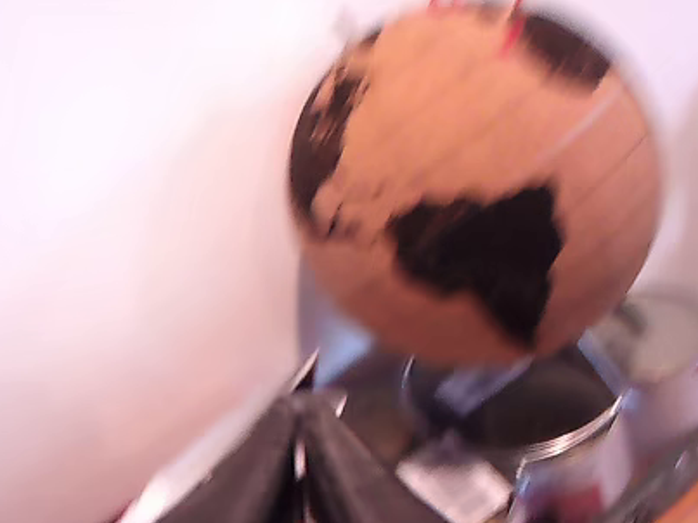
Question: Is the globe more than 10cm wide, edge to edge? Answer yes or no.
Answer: Yes.

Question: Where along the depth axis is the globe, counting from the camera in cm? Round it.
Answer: ~43cm.

